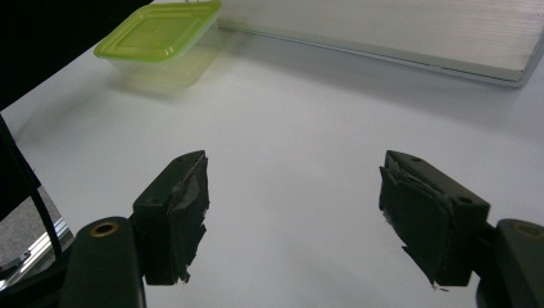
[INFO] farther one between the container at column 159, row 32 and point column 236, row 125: The container at column 159, row 32
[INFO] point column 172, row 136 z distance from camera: 11.3 inches
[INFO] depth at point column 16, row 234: 49.8 inches
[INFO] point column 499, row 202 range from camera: 6.6 inches
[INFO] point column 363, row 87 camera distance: 9.9 inches
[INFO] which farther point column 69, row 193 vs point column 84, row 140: Point column 84, row 140
